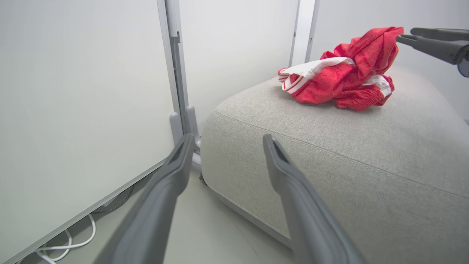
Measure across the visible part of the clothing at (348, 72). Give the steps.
Real size ≈ 13.3 cm
Endpoints: (337, 46), (364, 109)
Size in pixels = √((364 − 337)² + (109 − 46)²) = 69 px
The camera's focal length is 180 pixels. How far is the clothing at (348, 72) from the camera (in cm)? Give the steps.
Distance from the camera = focal length × real size / size in pixels = 180 × 13.3 / 69 = 34.7 cm
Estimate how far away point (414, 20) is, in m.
0.83
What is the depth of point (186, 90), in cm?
67.7
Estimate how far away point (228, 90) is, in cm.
88.5
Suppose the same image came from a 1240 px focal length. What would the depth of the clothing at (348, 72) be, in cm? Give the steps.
Distance from the camera = focal length × real size / size in pixels = 1240 × 13.3 / 69 = 239.0 cm
